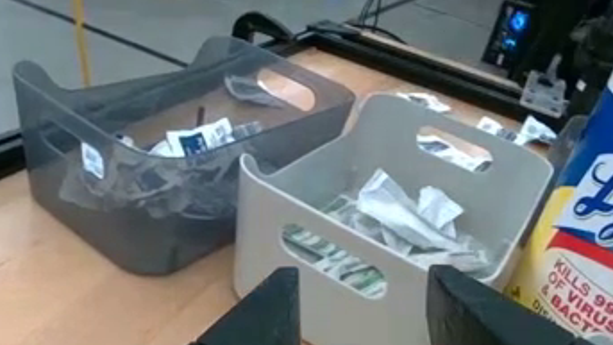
> How far is the trays at x=367, y=340 from where the picture was taken?
~283 mm
> How far is point x=22, y=338 from where the picture was taken?
~263 mm
> How far is the dark tray at x=151, y=163 from where the picture was taken?
~280 mm
> How far is point x=503, y=97 from where the picture was taken?
~727 mm
